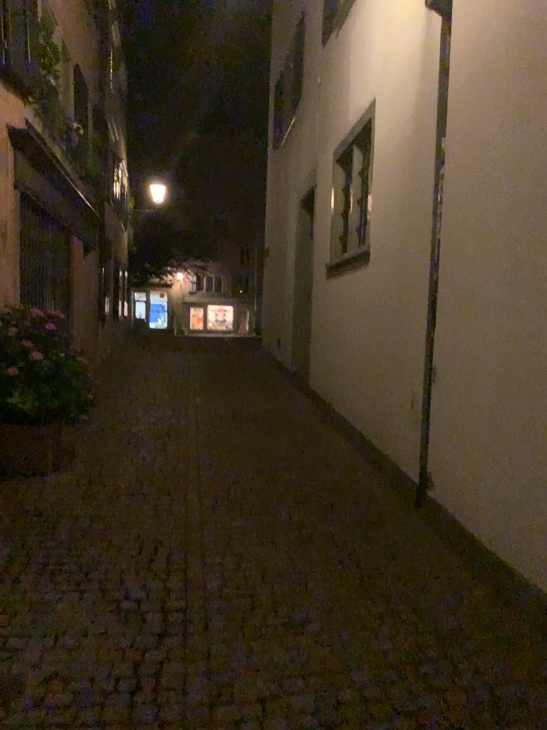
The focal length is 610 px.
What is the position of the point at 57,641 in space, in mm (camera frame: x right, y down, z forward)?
(-916, 1209, 2580)

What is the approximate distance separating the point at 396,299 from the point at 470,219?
4.03ft

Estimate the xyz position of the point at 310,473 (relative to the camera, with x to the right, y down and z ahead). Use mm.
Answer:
(306, 933, 4867)

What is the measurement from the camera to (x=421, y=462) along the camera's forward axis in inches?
159

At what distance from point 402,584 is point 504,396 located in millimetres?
1095

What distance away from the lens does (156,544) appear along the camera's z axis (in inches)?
142

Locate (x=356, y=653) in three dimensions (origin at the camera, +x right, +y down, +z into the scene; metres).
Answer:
(0.35, 1.24, 2.54)

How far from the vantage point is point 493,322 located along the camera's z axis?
3152 millimetres

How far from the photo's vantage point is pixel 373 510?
4129 mm

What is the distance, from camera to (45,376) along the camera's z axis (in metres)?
4.65

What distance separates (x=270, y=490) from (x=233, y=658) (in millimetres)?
1997

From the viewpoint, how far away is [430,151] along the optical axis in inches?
159

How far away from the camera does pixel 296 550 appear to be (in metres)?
3.55

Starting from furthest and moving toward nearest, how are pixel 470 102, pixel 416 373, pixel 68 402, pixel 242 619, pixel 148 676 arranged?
pixel 68 402, pixel 416 373, pixel 470 102, pixel 242 619, pixel 148 676

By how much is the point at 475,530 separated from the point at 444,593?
0.42 metres

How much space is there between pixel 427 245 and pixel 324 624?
8.28 ft

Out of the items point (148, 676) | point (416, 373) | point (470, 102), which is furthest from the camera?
point (416, 373)

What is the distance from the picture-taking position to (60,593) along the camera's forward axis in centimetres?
299

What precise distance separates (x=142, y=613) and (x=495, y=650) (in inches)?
62.2

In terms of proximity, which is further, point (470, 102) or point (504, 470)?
point (470, 102)

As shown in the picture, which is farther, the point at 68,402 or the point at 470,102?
the point at 68,402

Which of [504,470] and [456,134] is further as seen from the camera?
[456,134]

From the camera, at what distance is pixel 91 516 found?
3939 millimetres
